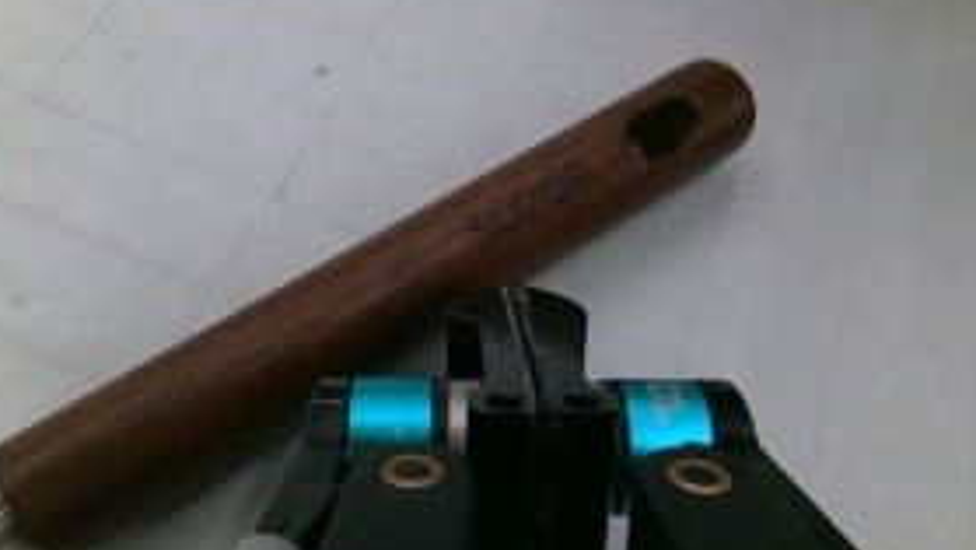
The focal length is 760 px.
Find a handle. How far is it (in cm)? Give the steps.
Pixel: (397, 296)
Edges: (5, 500), (750, 89)
Apparent size = sqrt((750 - 5)^2 + (500 - 89)^2) = 851 px
Real size: about 12.7 cm
Distance = focal length * real size / apparent size = 760 * 12.7 / 851 = 11.3 cm
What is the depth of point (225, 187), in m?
0.127
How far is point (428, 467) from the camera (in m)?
0.067
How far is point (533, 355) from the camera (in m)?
0.082
